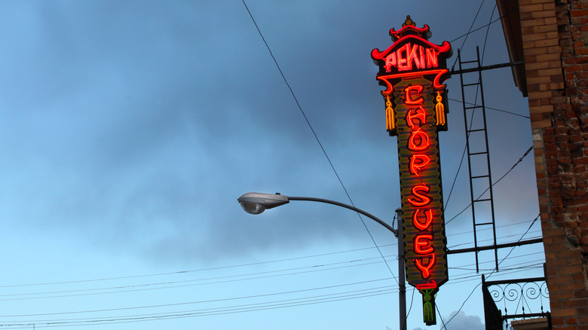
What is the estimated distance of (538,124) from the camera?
8570 mm

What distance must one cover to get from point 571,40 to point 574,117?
3.74 feet

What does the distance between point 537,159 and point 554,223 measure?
2.82 feet

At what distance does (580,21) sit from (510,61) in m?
6.70

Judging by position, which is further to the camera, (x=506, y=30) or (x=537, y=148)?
(x=506, y=30)

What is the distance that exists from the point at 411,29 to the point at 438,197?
186 inches

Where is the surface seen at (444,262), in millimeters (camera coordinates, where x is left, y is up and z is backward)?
(-3140, -2038, -13516)

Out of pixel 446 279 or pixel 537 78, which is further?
pixel 446 279

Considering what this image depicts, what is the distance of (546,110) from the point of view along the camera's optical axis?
339 inches

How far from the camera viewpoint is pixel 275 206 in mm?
13242

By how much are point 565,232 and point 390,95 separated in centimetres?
767

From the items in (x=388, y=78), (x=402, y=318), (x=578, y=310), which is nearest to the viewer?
(x=578, y=310)

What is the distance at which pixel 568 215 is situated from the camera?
8148mm

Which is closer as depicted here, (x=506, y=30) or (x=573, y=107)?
(x=573, y=107)

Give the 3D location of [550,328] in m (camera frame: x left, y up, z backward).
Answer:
(-3.89, -2.49, -9.81)

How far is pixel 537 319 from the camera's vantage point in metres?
10.5

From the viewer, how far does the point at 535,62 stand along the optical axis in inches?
348

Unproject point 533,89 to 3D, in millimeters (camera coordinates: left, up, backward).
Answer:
(-3232, 1023, -8742)

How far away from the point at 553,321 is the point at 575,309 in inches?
11.7

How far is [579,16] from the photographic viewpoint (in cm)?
892

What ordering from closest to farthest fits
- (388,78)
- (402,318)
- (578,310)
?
(578,310) → (402,318) → (388,78)

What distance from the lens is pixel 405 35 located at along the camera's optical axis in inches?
636

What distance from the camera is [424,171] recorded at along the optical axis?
14227 millimetres
